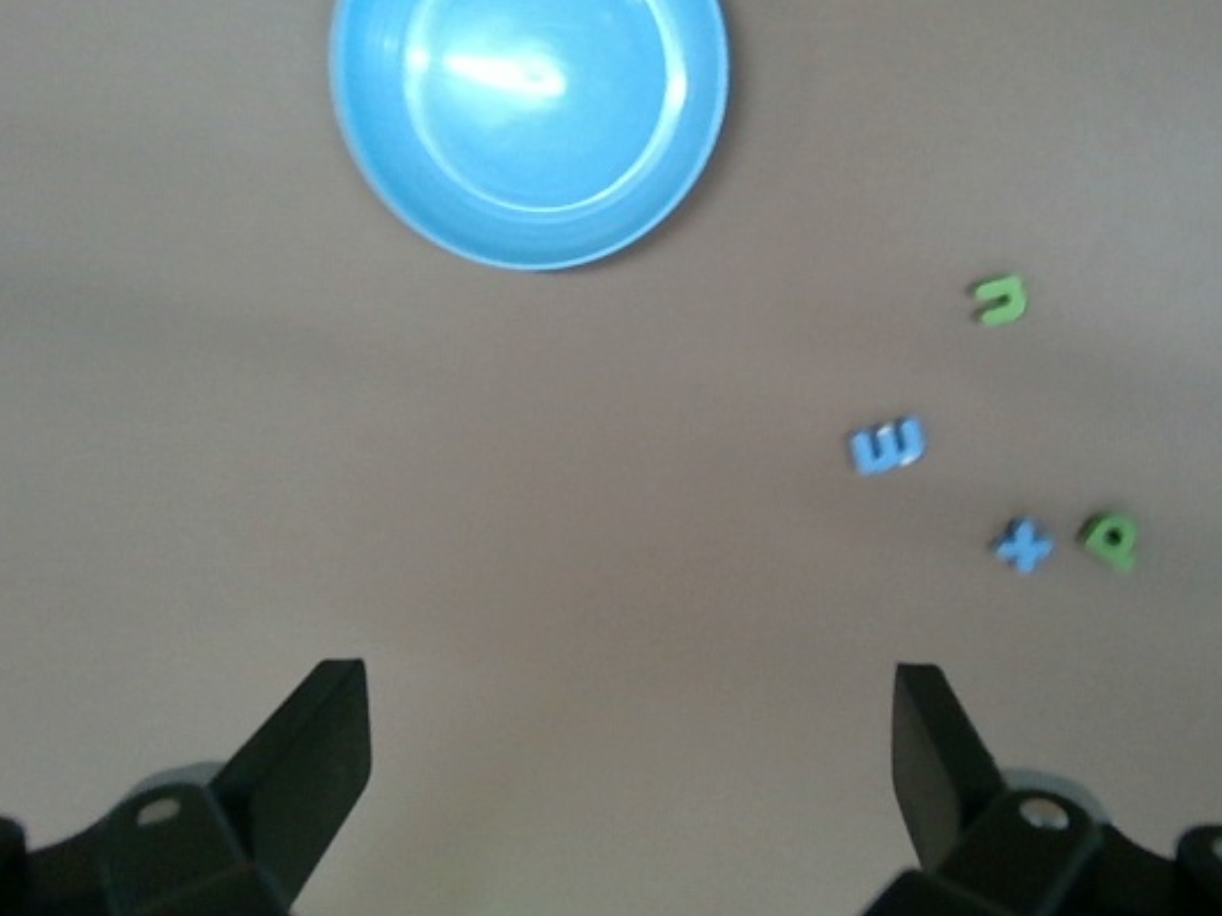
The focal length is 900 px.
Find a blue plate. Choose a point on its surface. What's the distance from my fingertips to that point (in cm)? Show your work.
Where the fingertips would meet: at (630, 713), depth ≈ 16.4 cm
Blue plate: at (532, 60), depth ≈ 46.0 cm
Forward = object depth - fingertip depth = 46.0 - 16.4 = 29.6 cm
Right of the fingertips ≈ -6.9 cm
Down from the fingertips ≈ -22.5 cm
Straight-line distance = √(forward² + right² + down²) = √(29.6² + (-6.9)² + (-22.5)²) = 37.8 cm
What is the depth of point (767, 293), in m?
0.487
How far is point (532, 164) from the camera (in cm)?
47.0
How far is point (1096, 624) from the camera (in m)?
0.521
